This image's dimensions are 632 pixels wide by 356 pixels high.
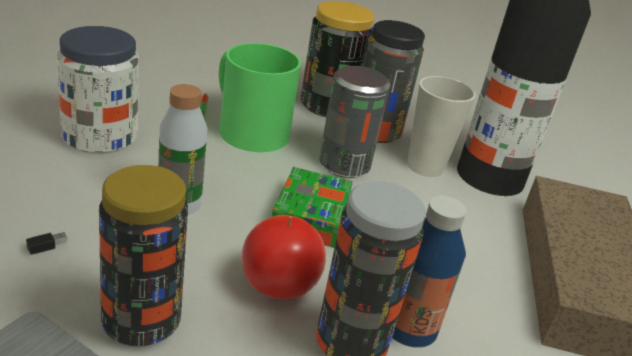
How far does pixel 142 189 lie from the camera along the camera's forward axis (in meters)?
0.476

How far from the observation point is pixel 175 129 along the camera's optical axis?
62.9cm

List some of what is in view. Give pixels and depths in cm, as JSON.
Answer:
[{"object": "jar", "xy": [98, 88], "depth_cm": 70.2}, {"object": "box", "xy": [315, 201], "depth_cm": 69.0}, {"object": "plug", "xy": [45, 242], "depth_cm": 60.2}]

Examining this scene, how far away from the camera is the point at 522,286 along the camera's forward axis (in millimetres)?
673

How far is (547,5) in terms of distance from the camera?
686 millimetres

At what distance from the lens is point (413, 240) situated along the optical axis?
48.4cm

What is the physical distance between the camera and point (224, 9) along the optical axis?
3.981 feet

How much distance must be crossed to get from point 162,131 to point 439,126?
32.9 centimetres

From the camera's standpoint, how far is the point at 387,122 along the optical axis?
85.4cm

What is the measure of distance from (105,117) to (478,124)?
0.437 metres

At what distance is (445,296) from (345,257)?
0.363 ft

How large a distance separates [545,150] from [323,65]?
0.342 meters

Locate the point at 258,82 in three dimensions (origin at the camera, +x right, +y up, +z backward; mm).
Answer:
(-67, 112, -757)

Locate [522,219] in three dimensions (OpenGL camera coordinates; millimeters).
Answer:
(244, -49, -776)

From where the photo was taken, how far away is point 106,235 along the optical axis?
0.475 m
